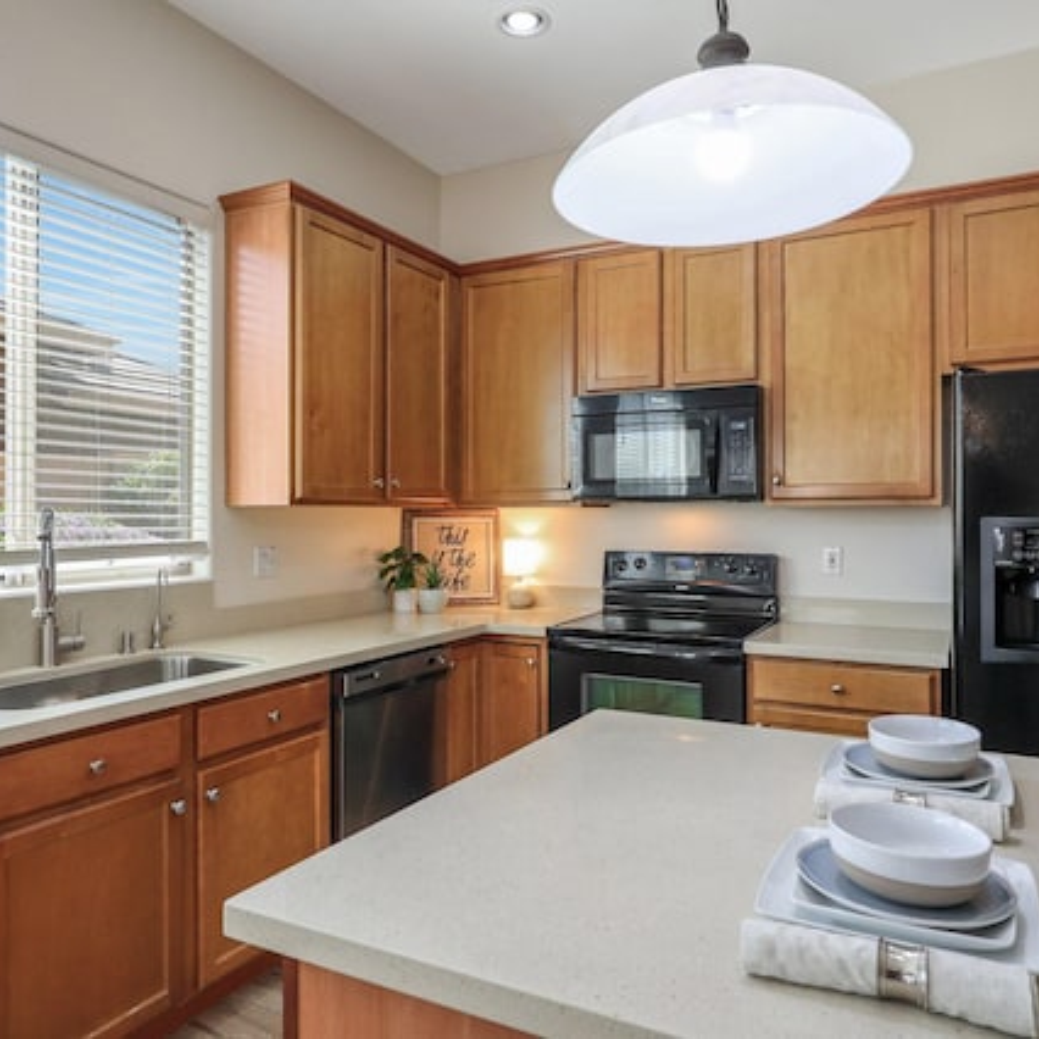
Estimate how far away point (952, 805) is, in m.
1.154
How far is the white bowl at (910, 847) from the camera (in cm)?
84.5
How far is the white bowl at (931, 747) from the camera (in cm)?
124.4
